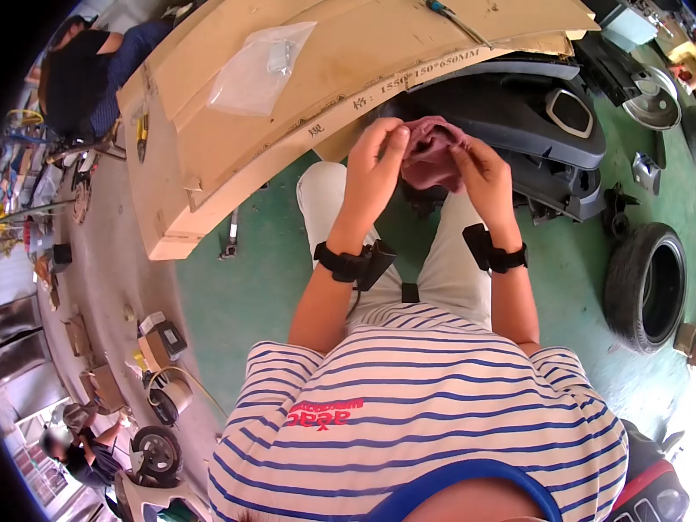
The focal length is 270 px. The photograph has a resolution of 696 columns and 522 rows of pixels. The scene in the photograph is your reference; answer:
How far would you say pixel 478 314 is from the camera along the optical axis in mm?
472

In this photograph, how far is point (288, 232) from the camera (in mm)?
992

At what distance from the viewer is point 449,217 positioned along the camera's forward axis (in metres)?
0.559

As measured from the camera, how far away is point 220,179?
499 mm

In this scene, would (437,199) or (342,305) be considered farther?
(437,199)

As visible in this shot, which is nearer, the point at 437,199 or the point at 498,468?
the point at 498,468

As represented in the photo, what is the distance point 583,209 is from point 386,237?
0.719 m

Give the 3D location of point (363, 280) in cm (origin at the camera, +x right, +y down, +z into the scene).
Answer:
(2.1, 2.6, 36.1)

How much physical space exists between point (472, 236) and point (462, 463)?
0.313 meters

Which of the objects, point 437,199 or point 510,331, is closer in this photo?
point 510,331

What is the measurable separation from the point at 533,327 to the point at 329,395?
1.040 feet

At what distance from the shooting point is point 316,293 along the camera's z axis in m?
0.344

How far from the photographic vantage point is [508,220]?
0.283m

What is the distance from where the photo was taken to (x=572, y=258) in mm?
816

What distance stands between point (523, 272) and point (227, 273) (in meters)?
1.033

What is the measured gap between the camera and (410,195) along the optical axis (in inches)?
33.15

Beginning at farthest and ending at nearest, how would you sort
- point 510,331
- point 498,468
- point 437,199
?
point 437,199 → point 510,331 → point 498,468

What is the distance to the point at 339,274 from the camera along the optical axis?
1.050 feet

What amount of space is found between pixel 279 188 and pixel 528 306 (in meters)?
0.908

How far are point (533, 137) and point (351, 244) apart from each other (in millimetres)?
656

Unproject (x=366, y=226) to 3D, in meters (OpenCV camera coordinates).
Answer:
(0.021, -0.040, 0.307)

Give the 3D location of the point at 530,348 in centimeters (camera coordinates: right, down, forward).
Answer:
(27.3, 13.0, 31.9)

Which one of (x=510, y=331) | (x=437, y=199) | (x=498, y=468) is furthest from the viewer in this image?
(x=437, y=199)
